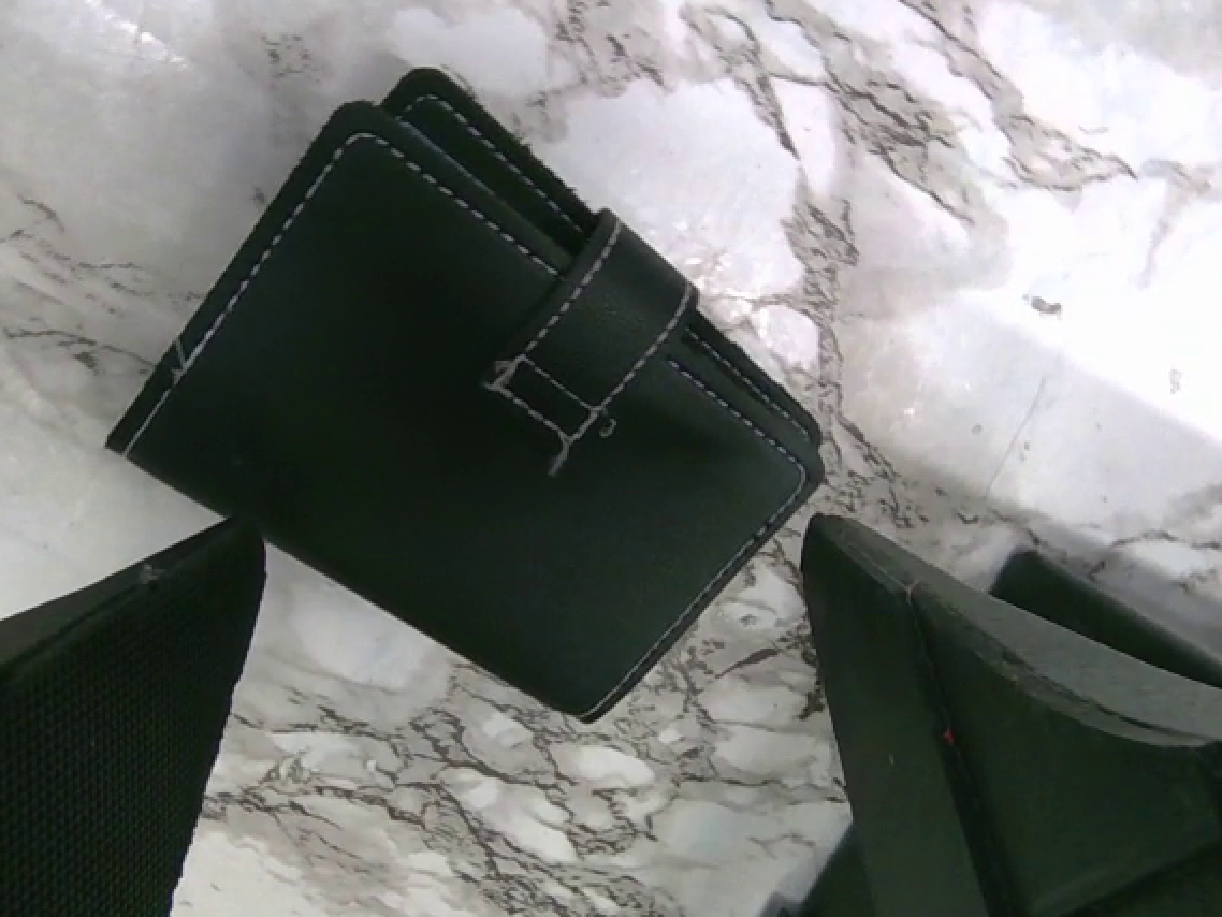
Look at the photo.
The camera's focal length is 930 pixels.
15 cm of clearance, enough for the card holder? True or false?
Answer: True.
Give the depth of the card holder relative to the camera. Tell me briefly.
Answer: The distance between the lens and the card holder is 14.9 cm.
